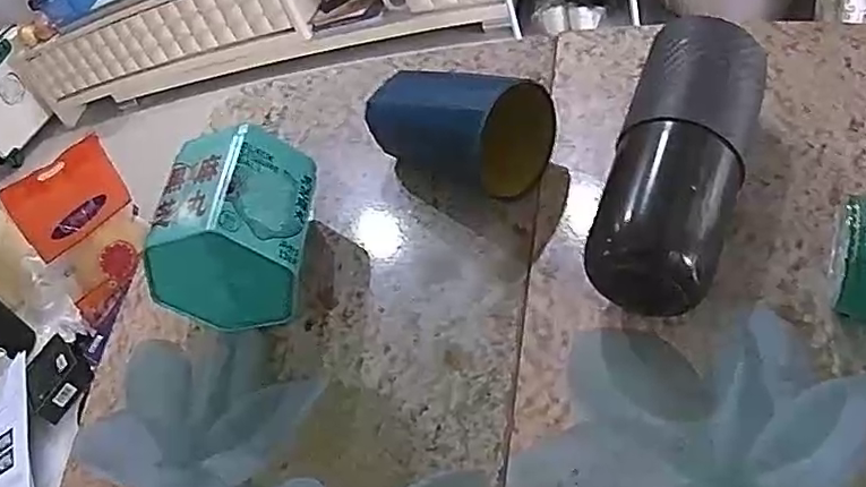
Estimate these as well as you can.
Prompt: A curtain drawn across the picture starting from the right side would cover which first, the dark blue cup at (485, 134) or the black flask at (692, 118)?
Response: the black flask

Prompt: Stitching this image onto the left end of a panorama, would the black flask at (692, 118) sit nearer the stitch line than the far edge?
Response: yes

